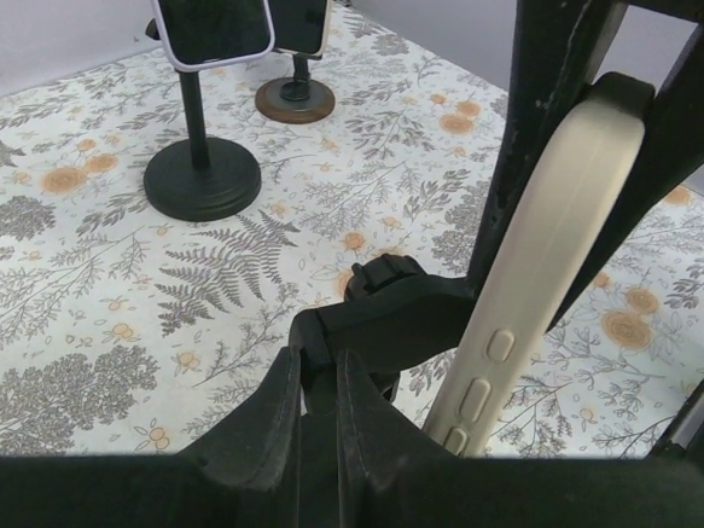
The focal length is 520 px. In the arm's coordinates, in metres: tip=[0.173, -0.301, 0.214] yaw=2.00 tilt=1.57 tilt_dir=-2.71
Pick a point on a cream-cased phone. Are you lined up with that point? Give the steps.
Cream-cased phone: at (585, 163)
Spot straight below the gripper: (322, 360)
Error right in the picture ≈ 0.037 m
Error up in the picture ≈ -0.014 m (measured parallel to the ground, though from here the point appears above the landing spot)
Picture right, in the arm's axes = (cos(yaw), sin(yaw)) = (cos(2.00), sin(2.00)) = (-0.416, 0.909)
Picture up, in the arm's axes = (-sin(yaw), cos(yaw)) = (-0.909, -0.416)
Move = error right × picture right + error up × picture up = 0.037 × (-0.416, 0.909) + (-0.014) × (-0.909, -0.416) = (-0.003, 0.039) m
Target = tip + move = (0.173, -0.301) + (-0.003, 0.039) = (0.170, -0.262) m
Length of the move = √((-0.003)² + 0.039²) = 0.039 m
Lined up (within 0.02 m)? 0.039 ≥ 0.02, so no
